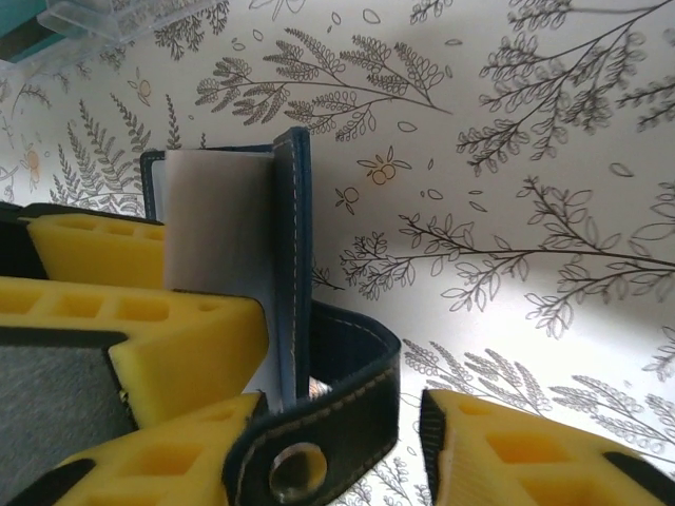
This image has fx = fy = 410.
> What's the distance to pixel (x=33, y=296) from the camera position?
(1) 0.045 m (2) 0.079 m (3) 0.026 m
(2) 0.079 m
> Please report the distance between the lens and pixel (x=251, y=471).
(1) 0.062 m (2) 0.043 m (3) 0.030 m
(1) 0.062 m
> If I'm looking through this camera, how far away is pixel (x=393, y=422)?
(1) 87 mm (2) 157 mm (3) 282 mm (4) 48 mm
(1) 87 mm
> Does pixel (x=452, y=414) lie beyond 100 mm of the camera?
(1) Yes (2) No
(2) No
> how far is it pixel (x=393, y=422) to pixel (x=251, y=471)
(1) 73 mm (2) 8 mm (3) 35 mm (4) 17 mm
(3) 35 mm
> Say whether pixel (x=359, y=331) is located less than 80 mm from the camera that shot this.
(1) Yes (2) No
(2) No
